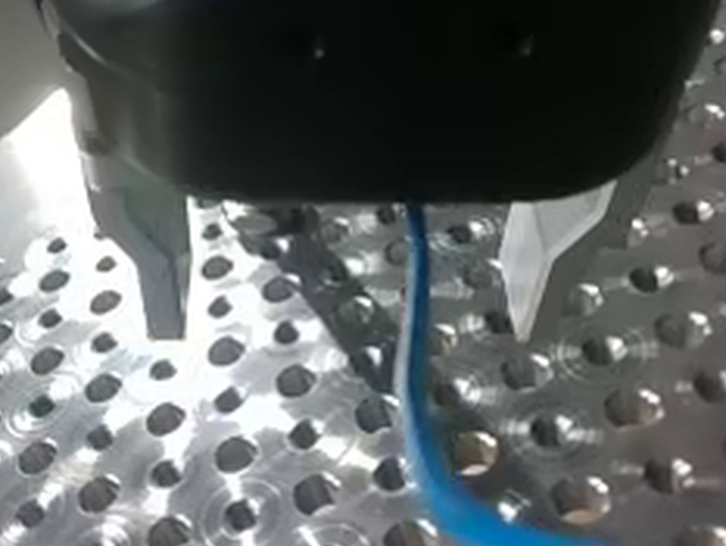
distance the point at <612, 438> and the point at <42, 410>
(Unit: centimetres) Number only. 11.7
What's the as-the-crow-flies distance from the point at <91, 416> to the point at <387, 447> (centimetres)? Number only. 6.6
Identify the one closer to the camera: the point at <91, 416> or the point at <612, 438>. point at <612, 438>
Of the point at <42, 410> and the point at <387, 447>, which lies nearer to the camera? point at <387, 447>
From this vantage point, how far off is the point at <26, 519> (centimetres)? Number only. 18.0
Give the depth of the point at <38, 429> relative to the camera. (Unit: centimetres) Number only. 19.7
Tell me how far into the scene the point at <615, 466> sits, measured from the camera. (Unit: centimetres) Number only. 16.0
